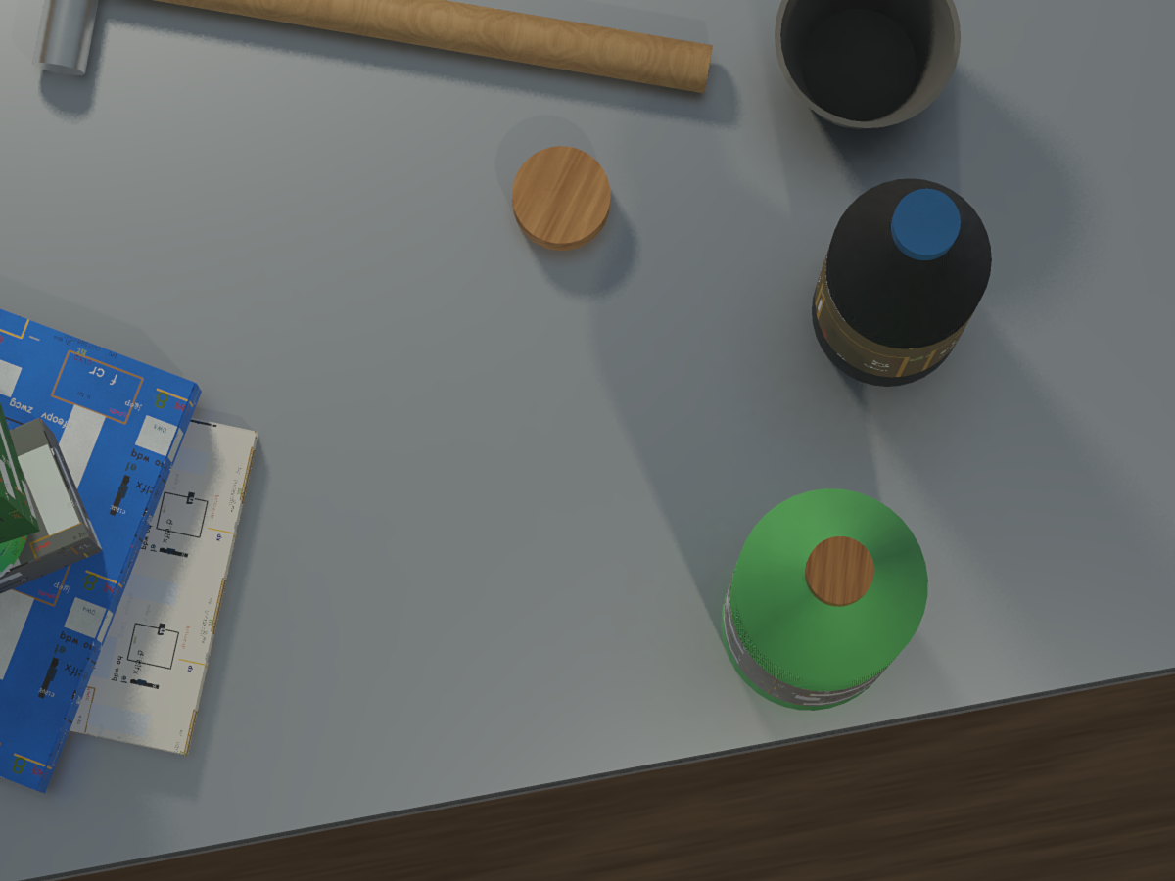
need distance the bottle near 900,281 to the cup near 868,57
I need it in m. Leave out the unit. 0.27
Camera distance of the bottle near 900,281, in m? Leave out the unit. 2.42
For this image, determine the depth of the cup near 868,57. I need it in m. Leave out the unit. 2.66
How much distance separates the camera from the cylinder near 561,198, in m? Leave out the unit. 2.63
the depth at the spot at pixel 600,525, in m? Leave out the unit. 2.64
the camera and the spot at pixel 364,606 more than 1 m apart? yes
